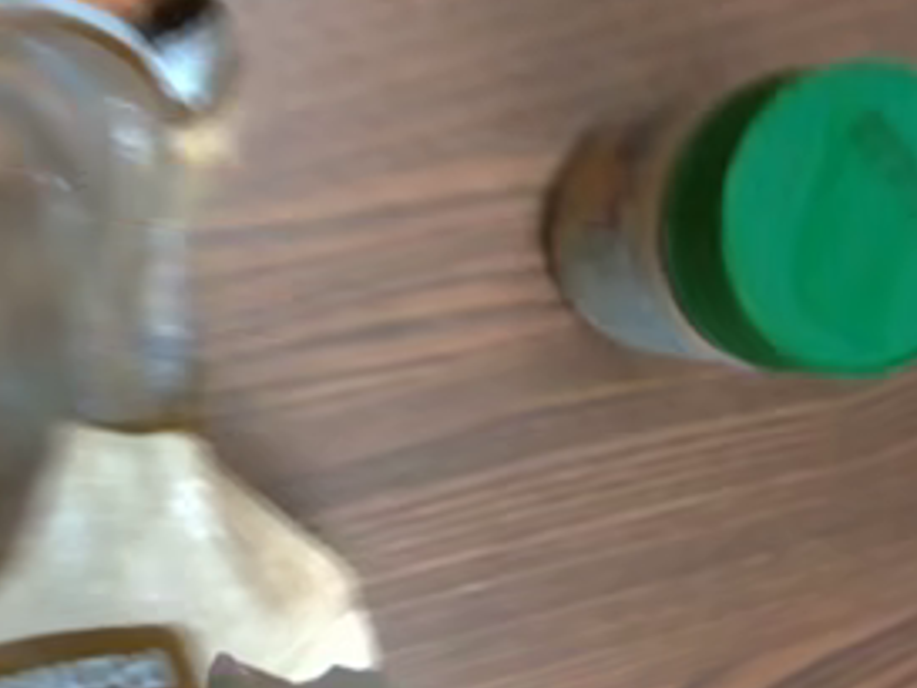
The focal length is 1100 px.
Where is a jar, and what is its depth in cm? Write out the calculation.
Pixel: (774, 226)
Edges: (772, 78), (772, 370)
Apparent size = 370 - 78 = 292 px
Physical size ≈ 6.0 cm
Distance = focal length × physical size / apparent size = 1100 × 6.0 / 292 = 22.6 cm
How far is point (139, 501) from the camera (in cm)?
23.0
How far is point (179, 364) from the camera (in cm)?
22.8
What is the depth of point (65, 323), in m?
0.23
